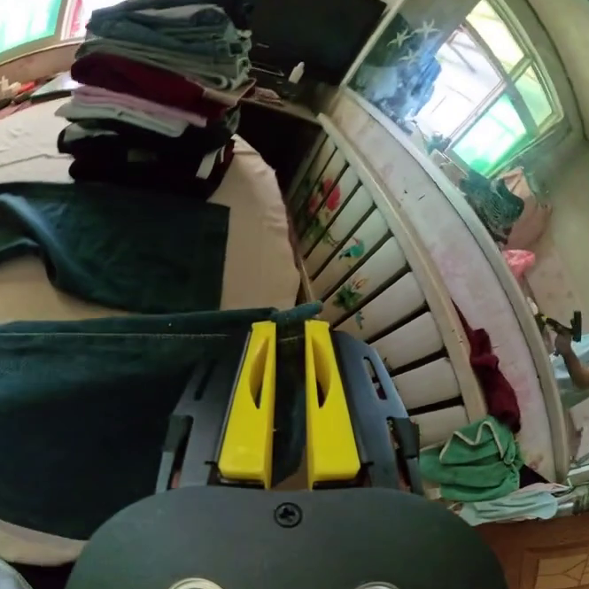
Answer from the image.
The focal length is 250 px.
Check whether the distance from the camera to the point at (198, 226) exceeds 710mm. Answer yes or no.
no
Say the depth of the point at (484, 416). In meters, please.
Approximately 0.401m.
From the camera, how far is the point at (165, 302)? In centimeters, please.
33.1cm from the camera.
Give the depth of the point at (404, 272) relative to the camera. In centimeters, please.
Close to 67.7cm.
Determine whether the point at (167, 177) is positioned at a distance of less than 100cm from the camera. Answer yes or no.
yes
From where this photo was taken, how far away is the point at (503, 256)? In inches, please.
Approximately 18.5in.
